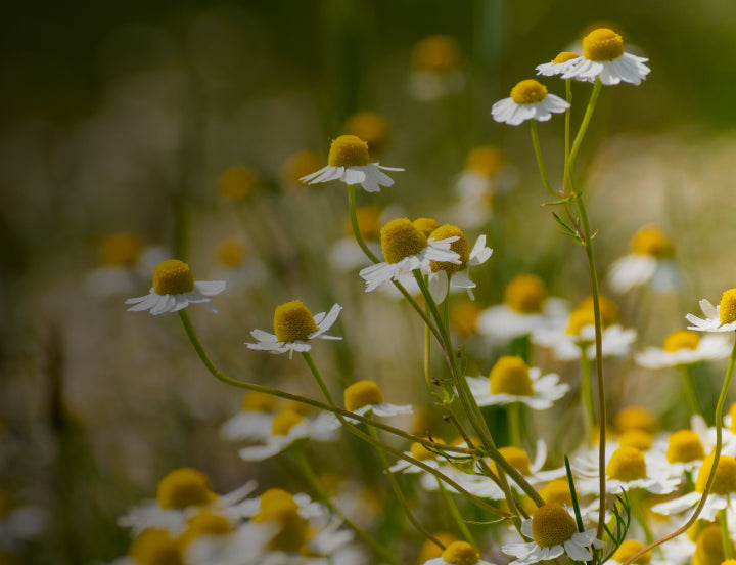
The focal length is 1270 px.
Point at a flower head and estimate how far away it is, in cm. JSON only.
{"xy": [176, 290], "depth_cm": 20.9}
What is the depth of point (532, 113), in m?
0.20
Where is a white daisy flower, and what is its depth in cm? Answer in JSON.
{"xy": [183, 503], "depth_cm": 21.9}
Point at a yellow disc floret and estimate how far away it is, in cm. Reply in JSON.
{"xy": [184, 489], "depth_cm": 21.9}
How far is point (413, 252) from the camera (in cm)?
19.6
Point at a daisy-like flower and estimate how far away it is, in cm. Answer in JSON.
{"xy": [352, 166], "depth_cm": 20.9}
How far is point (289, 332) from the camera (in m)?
0.21
